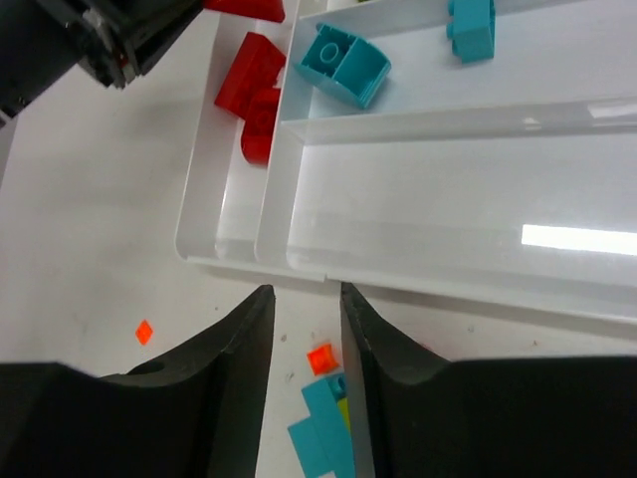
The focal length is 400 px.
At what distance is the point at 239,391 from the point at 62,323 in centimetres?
42.8

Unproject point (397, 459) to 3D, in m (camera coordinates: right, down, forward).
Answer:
(0.012, 0.034, 0.060)

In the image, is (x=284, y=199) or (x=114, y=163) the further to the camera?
(x=114, y=163)

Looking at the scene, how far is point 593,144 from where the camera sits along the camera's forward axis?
0.207 metres

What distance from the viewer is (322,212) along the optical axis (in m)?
0.282

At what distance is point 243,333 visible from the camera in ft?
0.324

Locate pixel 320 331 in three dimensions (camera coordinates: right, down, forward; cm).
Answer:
(0.0, 6.1, 27.1)

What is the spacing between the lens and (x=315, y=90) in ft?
0.986

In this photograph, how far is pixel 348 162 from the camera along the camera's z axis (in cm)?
27.8

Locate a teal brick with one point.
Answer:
(328, 428)

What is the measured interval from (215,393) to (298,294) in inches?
8.36

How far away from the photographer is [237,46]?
0.330 m

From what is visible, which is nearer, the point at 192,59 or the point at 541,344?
the point at 541,344

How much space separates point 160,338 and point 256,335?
267mm

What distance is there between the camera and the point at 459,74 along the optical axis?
249mm

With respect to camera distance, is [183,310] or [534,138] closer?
[534,138]

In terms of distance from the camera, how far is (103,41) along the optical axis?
0.683ft

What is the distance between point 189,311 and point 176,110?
201mm
